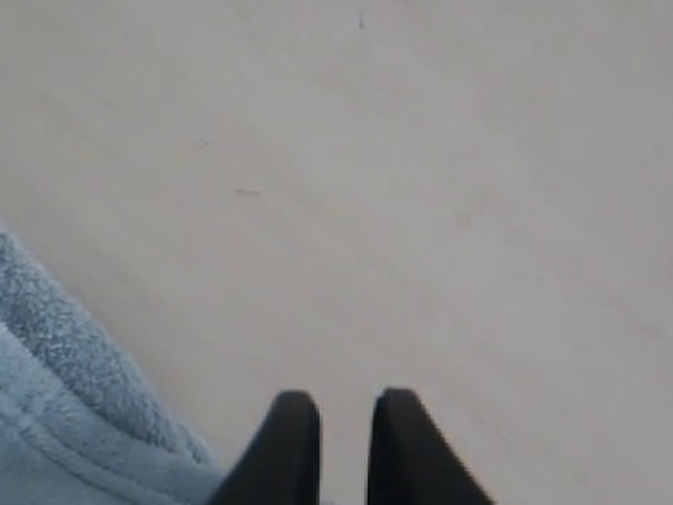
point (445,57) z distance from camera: 41.1 cm
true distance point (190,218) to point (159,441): 9.0 cm
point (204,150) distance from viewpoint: 36.7 cm
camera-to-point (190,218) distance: 36.0 cm
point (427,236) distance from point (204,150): 10.5 cm
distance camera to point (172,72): 36.8 cm
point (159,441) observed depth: 32.4 cm
